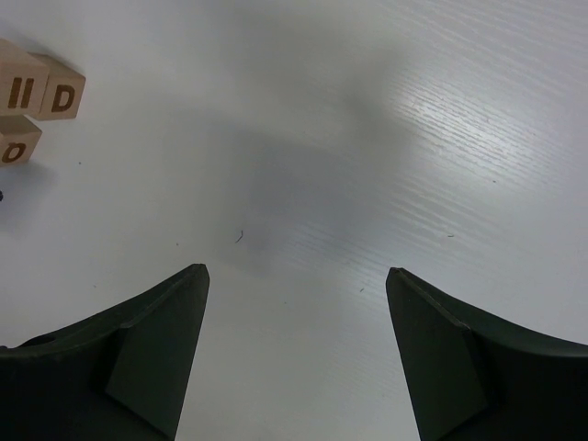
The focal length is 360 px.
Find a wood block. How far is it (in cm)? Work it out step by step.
Pixel: (23, 73)
Edges: (24, 50), (24, 113)
Apparent size = 113 − 50 = 63 px
True size ≈ 3.4 cm
Depth = focal length × true size / apparent size = 360 × 3.4 / 63 = 19.4 cm
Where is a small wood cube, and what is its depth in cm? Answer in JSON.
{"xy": [19, 133], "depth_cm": 23.7}
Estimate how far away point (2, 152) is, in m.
0.23
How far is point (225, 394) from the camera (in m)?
0.30
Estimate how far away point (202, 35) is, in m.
0.21
